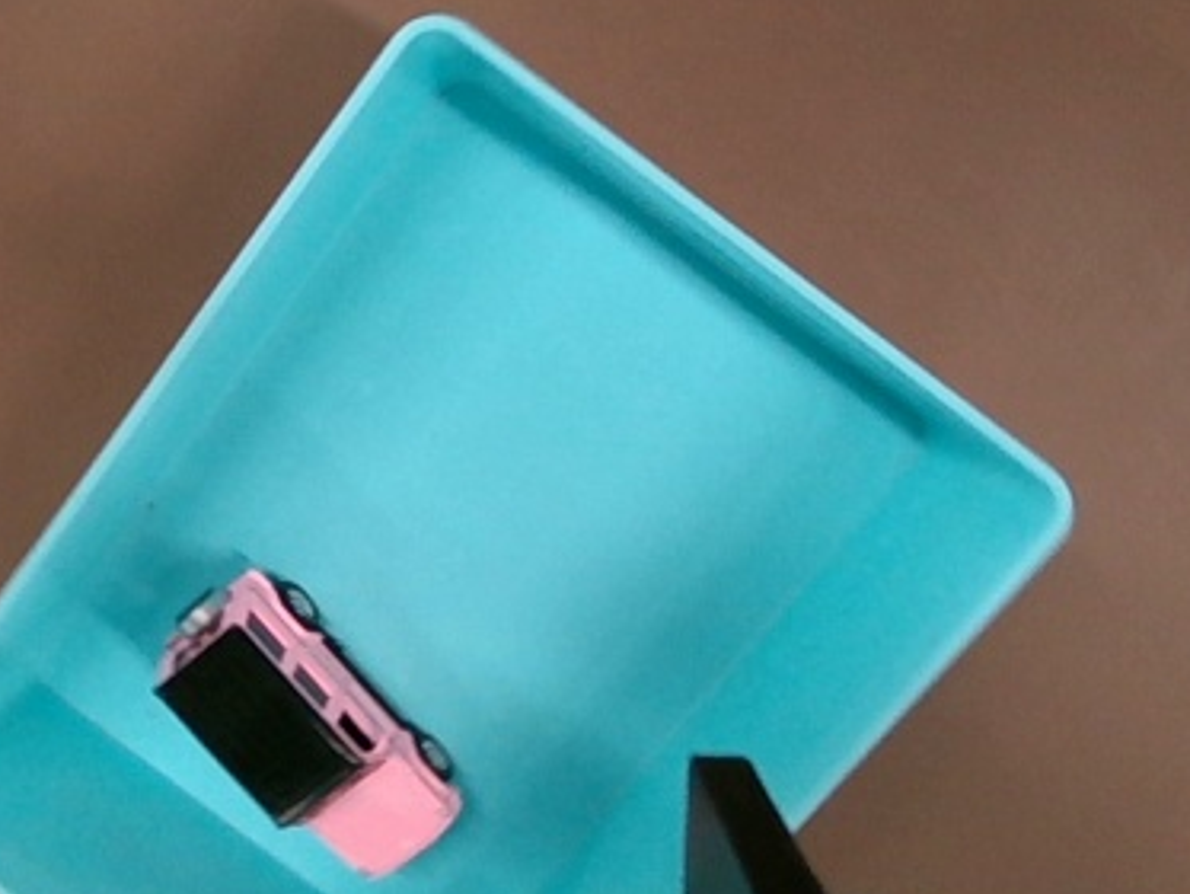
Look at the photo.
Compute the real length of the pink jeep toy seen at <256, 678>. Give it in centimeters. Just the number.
12.7
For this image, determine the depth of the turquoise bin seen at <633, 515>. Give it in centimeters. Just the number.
46.2
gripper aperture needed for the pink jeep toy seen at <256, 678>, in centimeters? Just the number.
5.9
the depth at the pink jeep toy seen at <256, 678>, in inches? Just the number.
17.1
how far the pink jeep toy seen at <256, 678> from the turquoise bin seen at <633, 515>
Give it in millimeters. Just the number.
150
